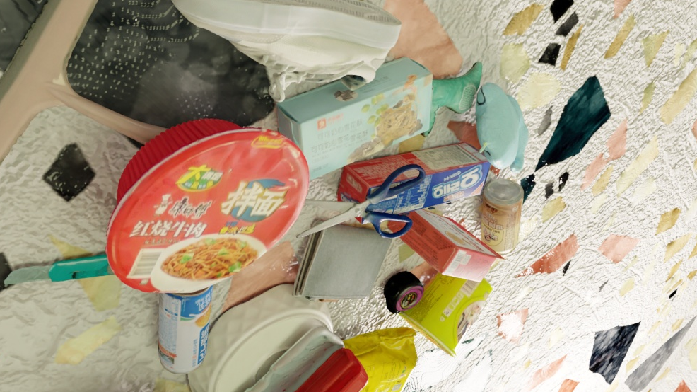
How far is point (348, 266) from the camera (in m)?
0.815
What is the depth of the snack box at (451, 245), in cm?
88.3
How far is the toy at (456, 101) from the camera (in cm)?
78.7
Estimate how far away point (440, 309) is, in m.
0.942
